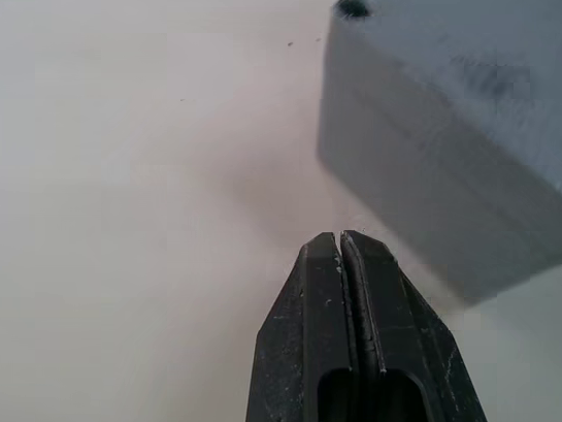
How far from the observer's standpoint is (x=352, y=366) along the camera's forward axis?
0.057 metres

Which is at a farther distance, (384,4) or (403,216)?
(403,216)

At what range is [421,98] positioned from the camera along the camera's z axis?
8.1 cm

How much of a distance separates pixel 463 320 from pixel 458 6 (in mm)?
81

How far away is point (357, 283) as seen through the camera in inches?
2.84

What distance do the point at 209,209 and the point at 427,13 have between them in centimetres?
7.8

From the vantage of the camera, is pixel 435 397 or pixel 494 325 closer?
pixel 435 397

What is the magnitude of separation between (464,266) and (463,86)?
0.049 m

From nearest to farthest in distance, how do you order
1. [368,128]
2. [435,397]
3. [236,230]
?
1. [435,397]
2. [368,128]
3. [236,230]

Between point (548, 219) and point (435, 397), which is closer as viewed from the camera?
point (435, 397)

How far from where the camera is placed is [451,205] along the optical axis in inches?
3.67

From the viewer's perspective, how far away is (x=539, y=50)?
81 mm

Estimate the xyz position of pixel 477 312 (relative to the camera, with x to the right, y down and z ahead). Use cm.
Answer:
(5.6, 2.9, 11.2)

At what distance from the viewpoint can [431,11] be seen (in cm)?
8.5

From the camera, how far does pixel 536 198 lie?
74 mm

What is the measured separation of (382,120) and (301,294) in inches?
1.87

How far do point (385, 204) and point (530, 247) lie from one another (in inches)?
1.65

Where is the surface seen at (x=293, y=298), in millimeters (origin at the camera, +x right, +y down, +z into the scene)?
(2, 15, 70)

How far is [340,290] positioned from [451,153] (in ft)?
0.127

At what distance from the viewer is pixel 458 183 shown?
0.087m

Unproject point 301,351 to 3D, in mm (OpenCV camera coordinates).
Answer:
(3, 21, 60)

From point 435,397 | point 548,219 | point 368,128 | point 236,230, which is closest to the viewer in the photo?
point 435,397

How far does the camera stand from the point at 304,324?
63 millimetres
